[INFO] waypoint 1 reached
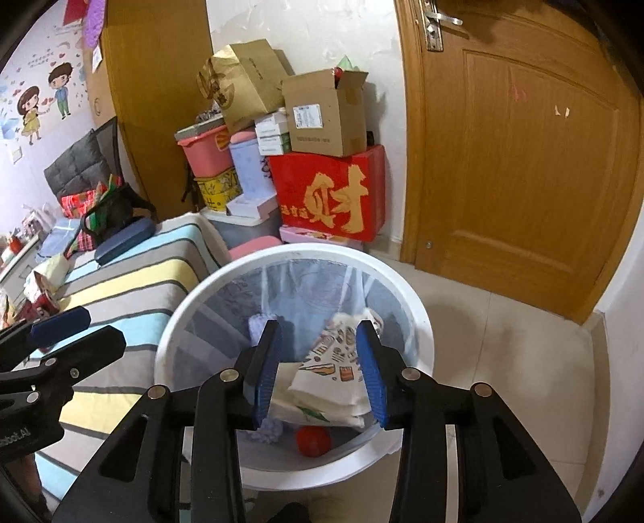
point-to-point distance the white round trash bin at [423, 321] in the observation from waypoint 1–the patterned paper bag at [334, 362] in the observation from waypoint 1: 76 millimetres.
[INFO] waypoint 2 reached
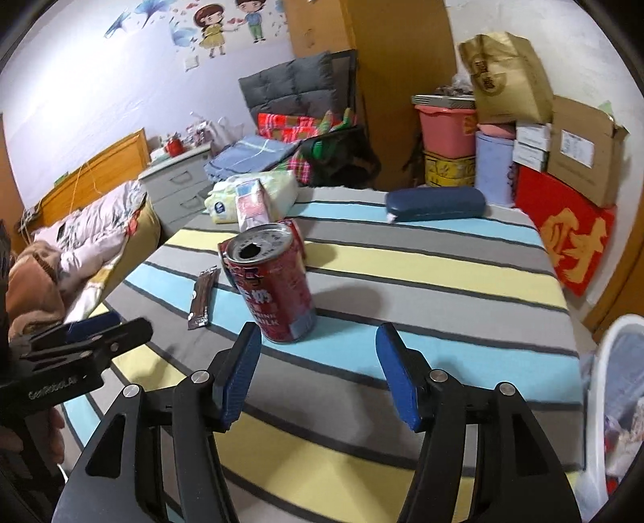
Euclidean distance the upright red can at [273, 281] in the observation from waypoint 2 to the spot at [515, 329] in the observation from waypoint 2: 196 millimetres.
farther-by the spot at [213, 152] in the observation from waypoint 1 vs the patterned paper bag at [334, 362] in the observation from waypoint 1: 701 millimetres.
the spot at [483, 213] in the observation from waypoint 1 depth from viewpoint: 639 millimetres.
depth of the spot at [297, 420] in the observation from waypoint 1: 168 millimetres.
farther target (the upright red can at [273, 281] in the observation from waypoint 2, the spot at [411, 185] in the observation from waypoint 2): The spot at [411, 185] in the observation from waypoint 2.
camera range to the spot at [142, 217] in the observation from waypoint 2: 932 millimetres.
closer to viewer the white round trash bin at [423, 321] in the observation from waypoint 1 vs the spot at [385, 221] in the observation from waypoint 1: The white round trash bin at [423, 321] in the observation from waypoint 1.
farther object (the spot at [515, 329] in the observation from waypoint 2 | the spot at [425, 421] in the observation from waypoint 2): The spot at [515, 329] in the observation from waypoint 2.
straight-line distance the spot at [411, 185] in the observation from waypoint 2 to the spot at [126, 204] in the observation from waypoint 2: 1366 millimetres.
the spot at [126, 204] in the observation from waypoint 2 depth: 934 millimetres.
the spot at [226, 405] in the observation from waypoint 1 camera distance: 63 millimetres.
